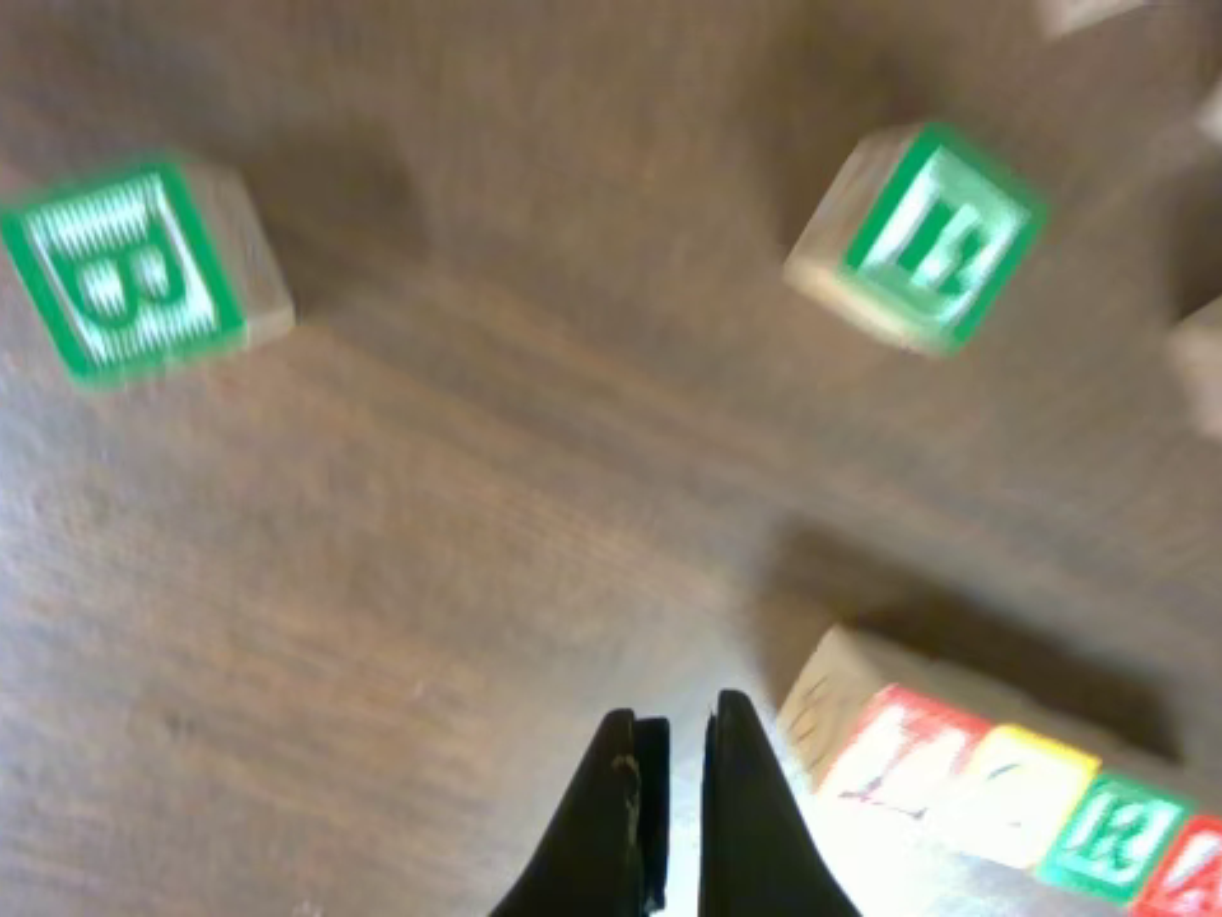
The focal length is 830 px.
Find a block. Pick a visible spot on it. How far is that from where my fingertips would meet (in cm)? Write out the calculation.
Where the fingertips would meet: at (645, 753), depth ~ 9.5 cm
Block: at (136, 245), depth ~ 13.2 cm
Forward = object depth - fingertip depth = 13.2 - 9.5 = 3.7 cm
Right of the fingertips ~ -8.2 cm
Down from the fingertips ~ -6.8 cm
Straight-line distance = sqrt(forward**2 + right**2 + down**2) = sqrt(3.7**2 + (-8.2)**2 + (-6.8)**2) = 11.3 cm
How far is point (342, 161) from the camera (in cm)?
16.2
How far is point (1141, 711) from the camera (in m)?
0.221
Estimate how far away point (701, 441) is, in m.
0.186
